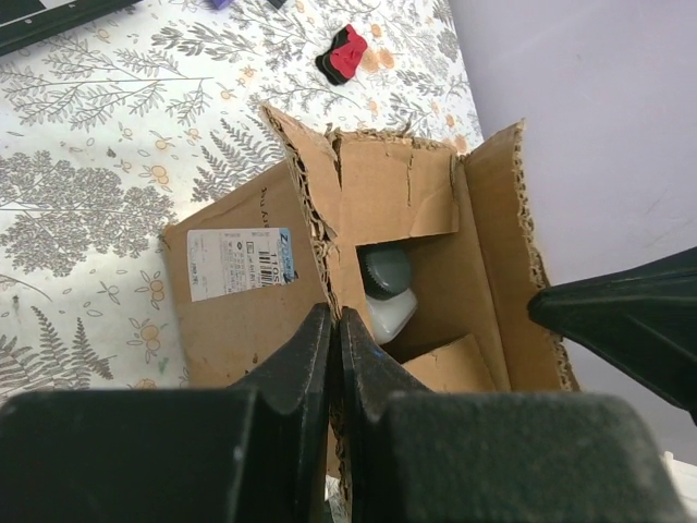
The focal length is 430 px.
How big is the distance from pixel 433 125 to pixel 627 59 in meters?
0.280

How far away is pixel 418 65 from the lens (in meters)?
0.625

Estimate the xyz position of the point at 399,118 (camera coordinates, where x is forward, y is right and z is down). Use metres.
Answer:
(0.572, 0.079, -0.197)

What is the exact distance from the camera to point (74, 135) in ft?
1.037

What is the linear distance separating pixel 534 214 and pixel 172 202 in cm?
59.1

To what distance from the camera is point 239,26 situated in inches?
16.94

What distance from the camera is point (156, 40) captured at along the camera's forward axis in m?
0.371

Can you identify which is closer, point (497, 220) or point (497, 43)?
point (497, 220)

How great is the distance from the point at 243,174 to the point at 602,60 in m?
0.557

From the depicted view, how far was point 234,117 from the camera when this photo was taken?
0.409 meters

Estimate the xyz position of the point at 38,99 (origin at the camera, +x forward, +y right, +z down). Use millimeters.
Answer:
(305, -218, -120)

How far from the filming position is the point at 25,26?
0.952 ft

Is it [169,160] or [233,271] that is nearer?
[233,271]

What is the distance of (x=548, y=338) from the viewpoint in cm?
21.2

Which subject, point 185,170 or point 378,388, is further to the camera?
point 185,170

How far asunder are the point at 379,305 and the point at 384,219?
55 mm

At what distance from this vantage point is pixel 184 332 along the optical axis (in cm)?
31.8
